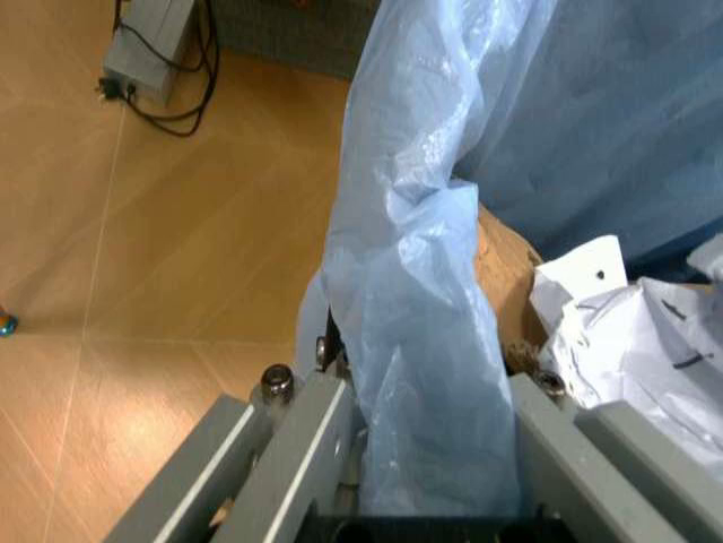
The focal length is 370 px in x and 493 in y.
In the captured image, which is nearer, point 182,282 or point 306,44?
point 182,282

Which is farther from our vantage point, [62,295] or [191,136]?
[191,136]

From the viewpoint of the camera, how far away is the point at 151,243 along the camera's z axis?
0.803 m

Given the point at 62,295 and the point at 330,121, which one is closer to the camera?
the point at 62,295

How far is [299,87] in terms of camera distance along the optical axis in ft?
3.356

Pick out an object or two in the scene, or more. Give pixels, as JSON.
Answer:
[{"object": "crinkly light-blue bag", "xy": [425, 328]}]

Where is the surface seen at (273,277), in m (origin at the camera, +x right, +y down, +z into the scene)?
(-0.205, 0.005, 0.862)

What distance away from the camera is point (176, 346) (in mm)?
764

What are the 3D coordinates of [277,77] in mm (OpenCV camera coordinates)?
(-231, -407, 1008)

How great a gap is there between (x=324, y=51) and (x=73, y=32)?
1.995ft

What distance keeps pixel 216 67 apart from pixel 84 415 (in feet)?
2.236

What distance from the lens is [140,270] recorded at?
78.1 centimetres

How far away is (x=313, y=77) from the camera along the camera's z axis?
41.09 inches

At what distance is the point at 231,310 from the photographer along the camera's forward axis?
814mm

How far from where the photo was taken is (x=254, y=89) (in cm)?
97.7

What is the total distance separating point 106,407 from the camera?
0.700m

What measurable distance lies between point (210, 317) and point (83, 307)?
0.798 feet

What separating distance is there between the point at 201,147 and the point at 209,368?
405 millimetres
